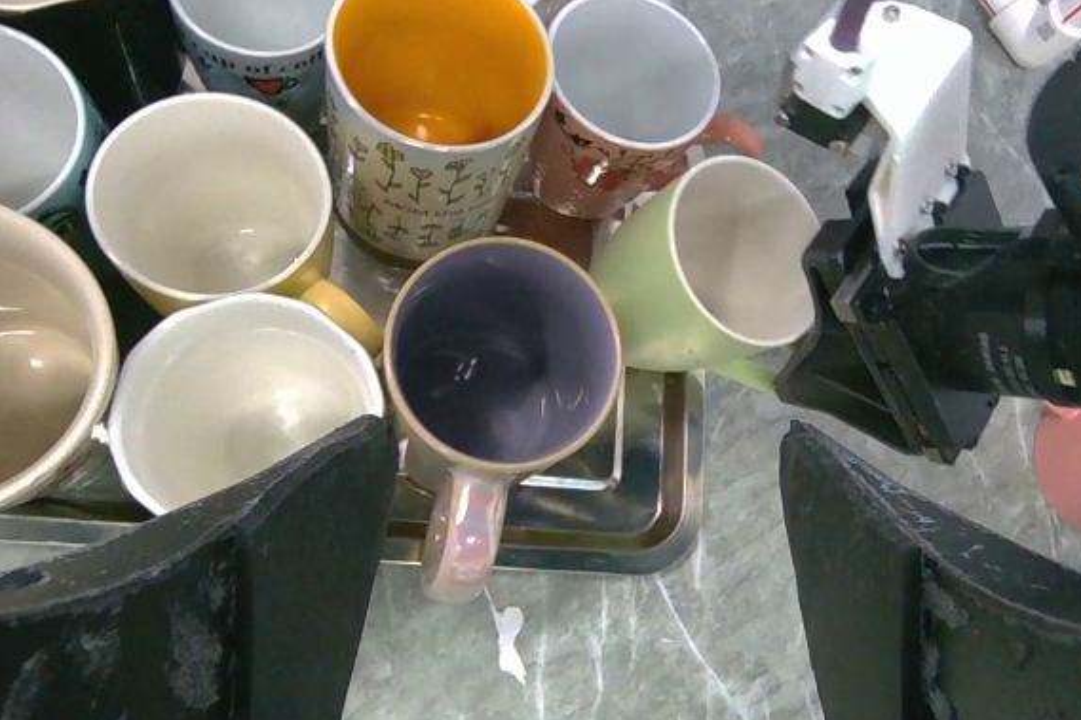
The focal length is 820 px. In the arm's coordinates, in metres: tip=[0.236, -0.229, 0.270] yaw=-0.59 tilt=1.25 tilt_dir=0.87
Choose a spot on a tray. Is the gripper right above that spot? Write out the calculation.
Tray: pixel (601, 517)
Going straight down, the gripper lands at: (460, 527)
Error right in the picture ~ 0.082 m
Error up in the picture ~ 0.019 m
Picture right, in the arm's axes = (cos(yaw), sin(yaw)) = (cos(-0.59), sin(-0.59)) = (0.831, -0.556)
Picture up, in the arm's axes = (-sin(yaw), cos(yaw)) = (0.556, 0.831)
Move = error right * picture right + error up * picture up = 0.082 * (0.831, -0.556) + 0.019 * (0.556, 0.831) = (0.079, -0.030) m
Target = tip + move = (0.236, -0.229) + (0.079, -0.030) = (0.315, -0.259) m
Distance to move = sqrt(0.079**2 + (-0.030)**2) = 0.085 m
Lined up (within 0.02 m)? 0.085 >= 0.02, so no
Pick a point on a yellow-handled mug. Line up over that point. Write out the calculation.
Yellow-handled mug: pixel (209, 179)
Going straight down, the gripper lands at: (460, 527)
Error right in the picture ~ -0.104 m
Error up in the picture ~ 0.129 m
Picture right, in the arm's axes = (cos(yaw), sin(yaw)) = (cos(-0.59), sin(-0.59)) = (0.831, -0.556)
Picture up, in the arm's axes = (-sin(yaw), cos(yaw)) = (0.556, 0.831)
Move = error right * picture right + error up * picture up = -0.104 * (0.831, -0.556) + 0.129 * (0.556, 0.831) = (-0.015, 0.165) m
Target = tip + move = (0.236, -0.229) + (-0.015, 0.165) = (0.221, -0.064) m
Distance to move = sqrt((-0.015)**2 + 0.165**2) = 0.166 m
Lined up before the move (within 0.02 m)? 0.166 >= 0.02, so no
